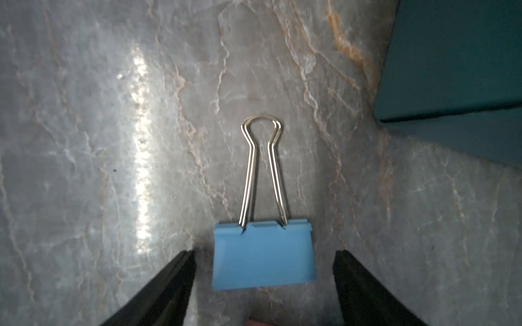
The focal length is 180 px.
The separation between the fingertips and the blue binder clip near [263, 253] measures 0.004m.
